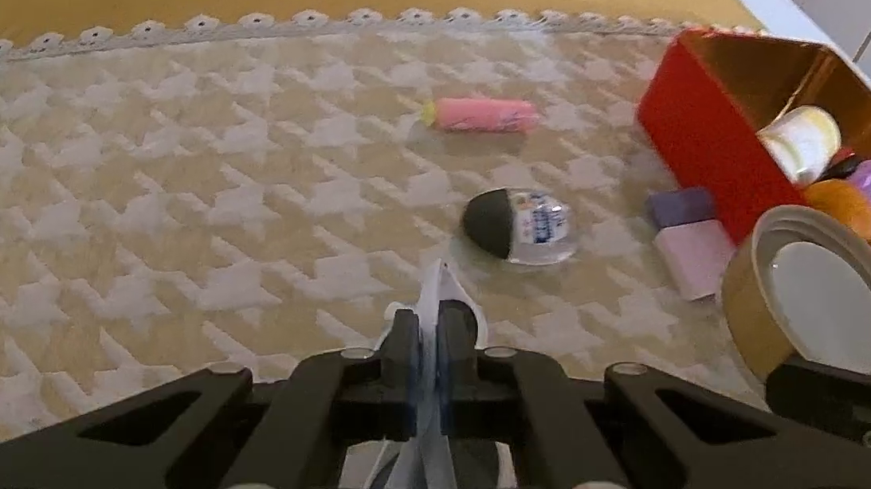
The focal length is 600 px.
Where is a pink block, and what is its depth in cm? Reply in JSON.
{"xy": [696, 256], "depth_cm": 28.2}
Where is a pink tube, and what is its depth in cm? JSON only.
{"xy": [484, 115], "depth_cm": 31.9}
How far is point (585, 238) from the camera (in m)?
0.290
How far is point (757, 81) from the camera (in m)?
0.389
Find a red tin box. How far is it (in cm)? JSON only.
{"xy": [696, 145], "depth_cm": 31.6}
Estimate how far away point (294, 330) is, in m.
0.229
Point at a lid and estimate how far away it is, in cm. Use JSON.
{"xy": [823, 296], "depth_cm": 15.8}
